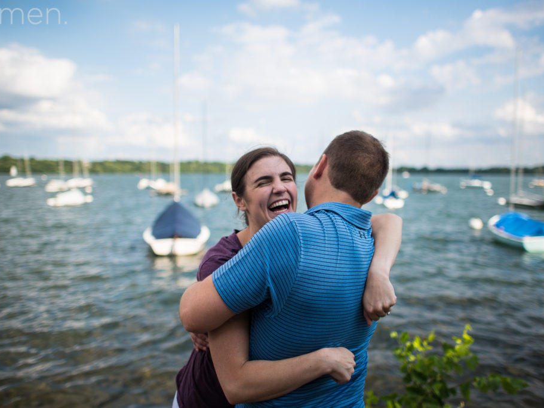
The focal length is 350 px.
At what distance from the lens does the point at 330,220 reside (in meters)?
1.42

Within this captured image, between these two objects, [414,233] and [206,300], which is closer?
[206,300]

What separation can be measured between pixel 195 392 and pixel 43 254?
62.0 ft

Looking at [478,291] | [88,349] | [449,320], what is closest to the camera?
[88,349]

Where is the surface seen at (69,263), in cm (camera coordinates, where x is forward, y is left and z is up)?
(1542, 908, -268)

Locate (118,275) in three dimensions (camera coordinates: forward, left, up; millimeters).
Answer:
(13481, 6007, -2785)

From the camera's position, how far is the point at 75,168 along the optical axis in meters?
60.1

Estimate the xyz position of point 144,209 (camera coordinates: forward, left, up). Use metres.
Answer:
(43.64, 16.10, -0.69)

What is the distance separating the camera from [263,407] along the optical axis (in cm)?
156

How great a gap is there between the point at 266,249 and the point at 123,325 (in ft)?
29.4

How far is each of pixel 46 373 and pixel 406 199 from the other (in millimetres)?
65536

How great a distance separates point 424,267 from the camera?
49.7 feet

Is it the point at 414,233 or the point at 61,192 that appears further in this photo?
the point at 61,192

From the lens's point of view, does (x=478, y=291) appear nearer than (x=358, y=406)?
No

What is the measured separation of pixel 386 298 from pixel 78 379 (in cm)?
694

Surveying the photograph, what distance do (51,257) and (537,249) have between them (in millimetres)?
24142

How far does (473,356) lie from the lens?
3.26 metres

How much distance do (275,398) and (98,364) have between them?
22.4 feet

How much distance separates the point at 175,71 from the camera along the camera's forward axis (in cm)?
1933

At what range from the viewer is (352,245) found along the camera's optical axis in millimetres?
1462

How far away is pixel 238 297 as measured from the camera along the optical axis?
1270 millimetres

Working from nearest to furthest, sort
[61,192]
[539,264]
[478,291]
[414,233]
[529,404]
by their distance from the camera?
[529,404], [478,291], [539,264], [414,233], [61,192]

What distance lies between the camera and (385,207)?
46.4 meters
